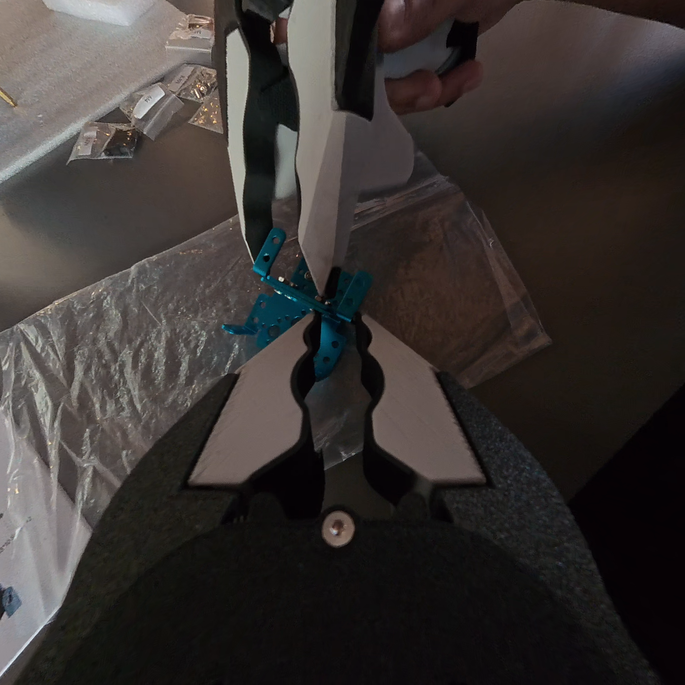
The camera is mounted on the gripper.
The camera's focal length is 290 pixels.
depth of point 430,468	2.6 in
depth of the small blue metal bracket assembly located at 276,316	6.4 in
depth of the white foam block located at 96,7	10.9 in
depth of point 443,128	8.1 in
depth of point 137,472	2.5 in
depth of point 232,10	4.6 in
